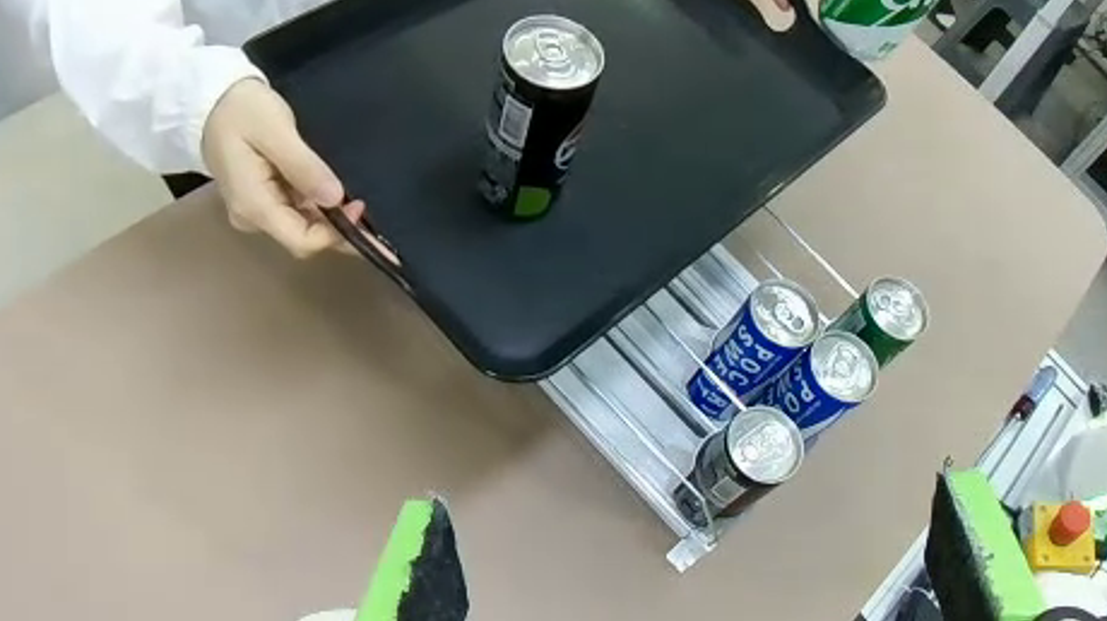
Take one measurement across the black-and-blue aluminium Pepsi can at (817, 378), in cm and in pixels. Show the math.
Physical size ≈ 4.7 cm
Endpoints: (800, 357), (845, 410)
Size in pixels = √((845 − 800)² + (410 − 357)²) = 70 px
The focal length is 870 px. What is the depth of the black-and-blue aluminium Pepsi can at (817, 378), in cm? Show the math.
Depth = focal length × physical size ÷ size in pixels = 870 × 4.7 ÷ 70 = 58.4 cm
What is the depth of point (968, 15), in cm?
228.3
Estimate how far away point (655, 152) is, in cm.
59.8
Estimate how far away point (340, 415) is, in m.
0.60
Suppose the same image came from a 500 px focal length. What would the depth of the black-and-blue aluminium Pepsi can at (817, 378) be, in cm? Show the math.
Depth = focal length × physical size ÷ size in pixels = 500 × 4.7 ÷ 70 = 33.6 cm
